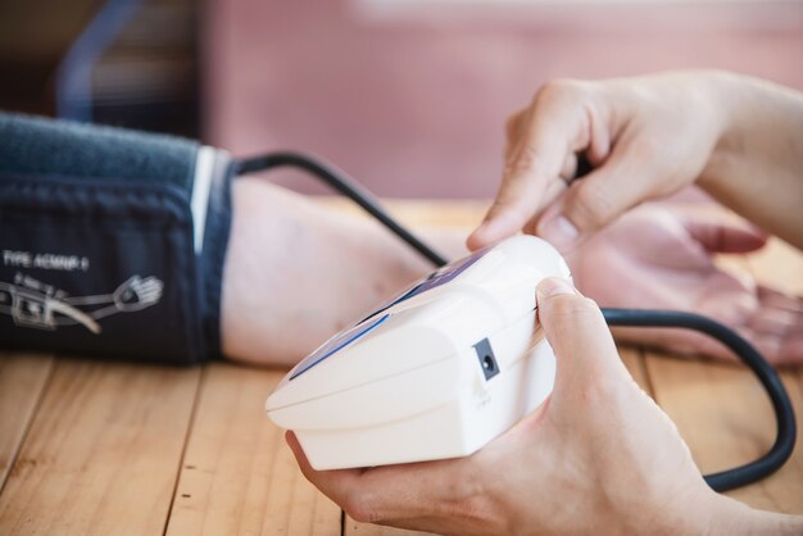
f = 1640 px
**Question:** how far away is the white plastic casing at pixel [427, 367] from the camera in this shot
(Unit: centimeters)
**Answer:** 58.2 cm

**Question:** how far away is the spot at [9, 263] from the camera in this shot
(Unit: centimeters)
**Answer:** 73.9 cm

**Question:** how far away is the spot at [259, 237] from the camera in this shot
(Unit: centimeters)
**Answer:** 78.7 cm

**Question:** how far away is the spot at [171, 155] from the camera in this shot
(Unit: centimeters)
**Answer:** 76.6 cm

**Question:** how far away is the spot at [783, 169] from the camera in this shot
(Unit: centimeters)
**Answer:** 78.7 cm

